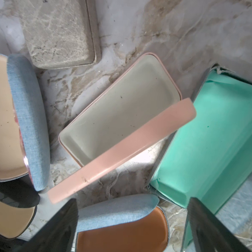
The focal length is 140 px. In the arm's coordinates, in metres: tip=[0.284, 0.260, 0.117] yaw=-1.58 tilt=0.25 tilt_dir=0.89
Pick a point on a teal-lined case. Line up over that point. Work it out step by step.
Teal-lined case: at (218, 139)
Going straight down, the gripper lands at: (150, 142)
Offset right in the picture ≈ 0.083 m
Offset up in the picture ≈ 0.010 m
Picture right, in the arm's axes = (cos(yaw), sin(yaw)) = (cos(-1.58), sin(-1.58)) = (-0.009, -1.000)
Picture up, in the arm's axes = (-sin(yaw), cos(yaw)) = (1.000, -0.009)
Move = offset right · picture right + offset up · picture up = 0.083 · (-0.009, -1.000) + 0.010 · (1.000, -0.009) = (0.009, -0.083) m
Goal = tip + move = (0.284, 0.260) + (0.009, -0.083) = (0.293, 0.177) m
Distance to move = √(0.009² + (-0.083)²) = 0.083 m
Lined up before the move (within 0.02 m)? 0.083 ≥ 0.02, so no
